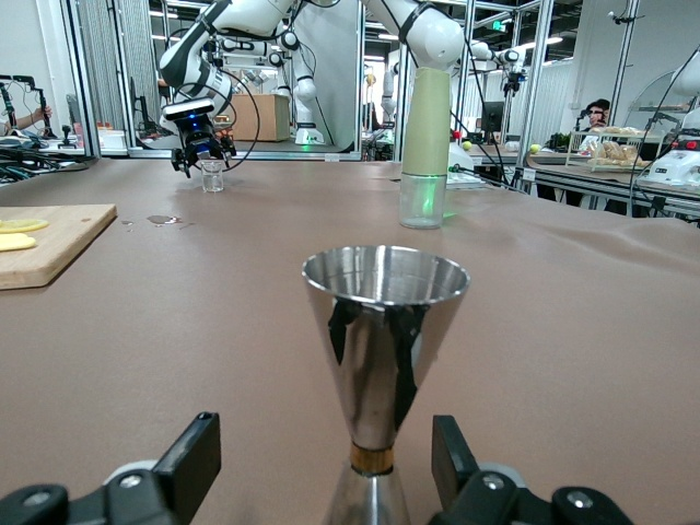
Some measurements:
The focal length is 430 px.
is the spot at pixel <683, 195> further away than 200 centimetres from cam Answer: Nope
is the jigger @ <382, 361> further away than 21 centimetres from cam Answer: Nope
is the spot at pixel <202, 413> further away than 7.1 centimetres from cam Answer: Yep
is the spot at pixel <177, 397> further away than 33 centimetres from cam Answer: Nope
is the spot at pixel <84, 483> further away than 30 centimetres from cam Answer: Nope
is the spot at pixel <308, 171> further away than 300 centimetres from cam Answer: Nope
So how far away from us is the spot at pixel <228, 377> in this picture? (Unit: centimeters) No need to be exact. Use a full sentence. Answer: The camera sees the spot at pixel <228, 377> at a depth of 26 centimetres.
